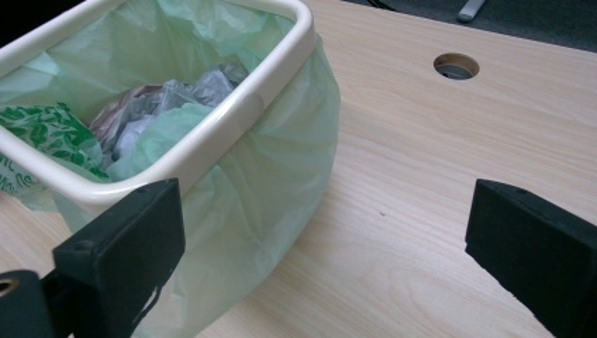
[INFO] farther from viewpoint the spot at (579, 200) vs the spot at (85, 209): The spot at (579, 200).
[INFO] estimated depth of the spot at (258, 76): 0.145 meters.
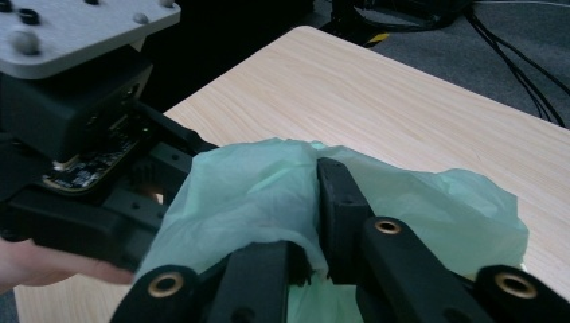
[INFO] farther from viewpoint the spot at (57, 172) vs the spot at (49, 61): The spot at (57, 172).
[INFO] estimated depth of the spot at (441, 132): 0.371 meters.
